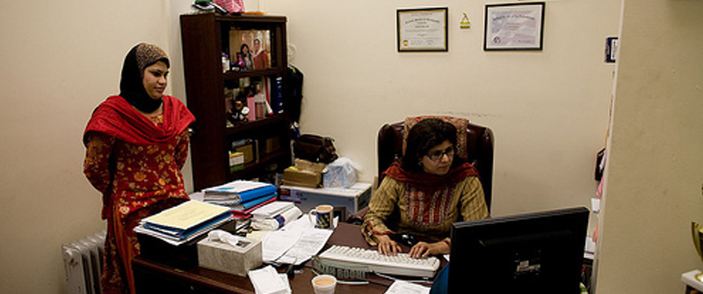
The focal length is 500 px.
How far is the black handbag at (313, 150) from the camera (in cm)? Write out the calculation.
Edges: (293, 149), (338, 156)
Real span ≈ 34.7 cm
Span in pixels = √((338 - 293)² + (156 - 149)²) = 46 px
Distance = focal length · real span / span in pixels = 500 · 34.7 / 46 = 377.2 cm
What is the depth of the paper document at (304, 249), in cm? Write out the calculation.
Edges: (276, 261), (332, 231)
Real span ≈ 25.5 cm
Span in pixels = √((332 - 276)² + (261 - 231)²) = 64 px
Distance = focal length · real span / span in pixels = 500 · 25.5 / 64 = 199.2 cm
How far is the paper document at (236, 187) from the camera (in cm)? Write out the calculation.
Edges: (204, 192), (265, 182)
Real span ≈ 29.7 cm
Span in pixels = √((265 - 204)² + (192 - 182)²) = 62 px
Distance = focal length · real span / span in pixels = 500 · 29.7 / 62 = 239.5 cm
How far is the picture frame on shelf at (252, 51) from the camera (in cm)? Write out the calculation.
Edges: (229, 48), (271, 48)
Real span ≈ 29.9 cm
Span in pixels = 271 - 229 = 42 px
Distance = focal length · real span / span in pixels = 500 · 29.9 / 42 = 356.0 cm
